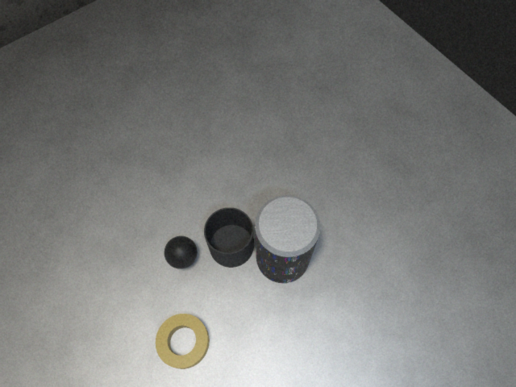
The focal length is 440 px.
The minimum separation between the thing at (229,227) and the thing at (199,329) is 7.0 centimetres.
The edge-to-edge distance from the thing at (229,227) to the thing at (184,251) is 1.4 centimetres.
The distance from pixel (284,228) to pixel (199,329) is 16.2 centimetres.
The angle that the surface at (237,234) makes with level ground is 0°.
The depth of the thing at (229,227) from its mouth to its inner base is 5.4 centimetres.
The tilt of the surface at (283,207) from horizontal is 0°.
